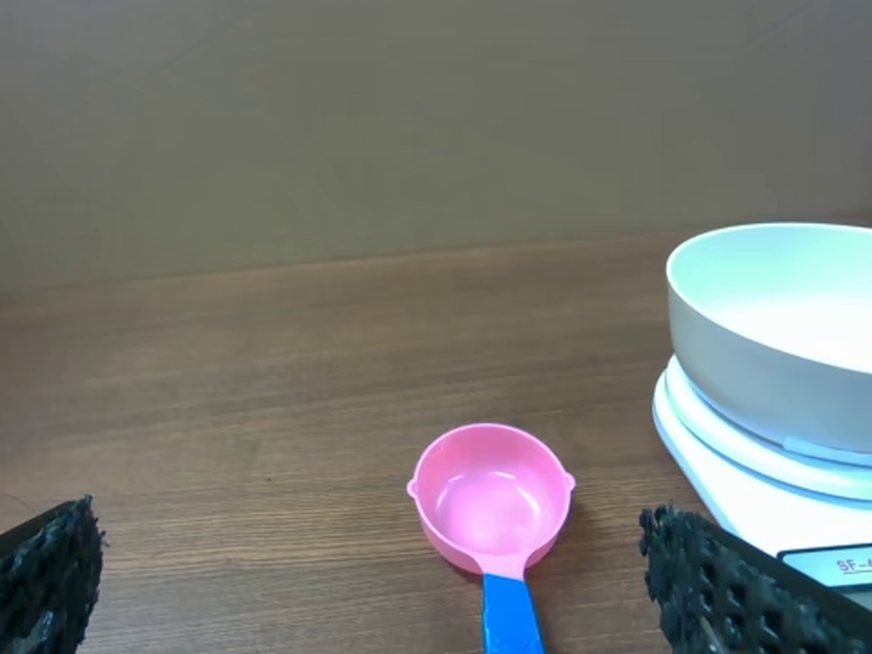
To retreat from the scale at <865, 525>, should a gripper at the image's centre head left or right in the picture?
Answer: left
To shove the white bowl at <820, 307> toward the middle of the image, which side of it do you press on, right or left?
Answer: right
